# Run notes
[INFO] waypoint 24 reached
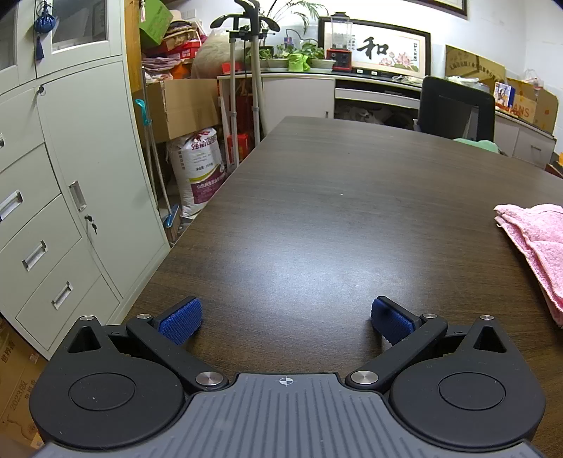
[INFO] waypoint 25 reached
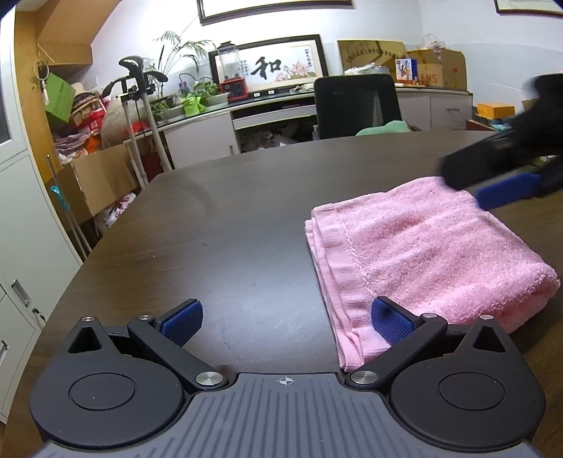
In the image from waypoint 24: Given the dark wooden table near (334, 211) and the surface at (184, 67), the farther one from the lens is the surface at (184, 67).
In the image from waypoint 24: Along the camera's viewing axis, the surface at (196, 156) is 139 cm out.
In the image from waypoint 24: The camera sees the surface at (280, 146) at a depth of 38 cm.
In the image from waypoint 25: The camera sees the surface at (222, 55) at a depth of 146 cm.
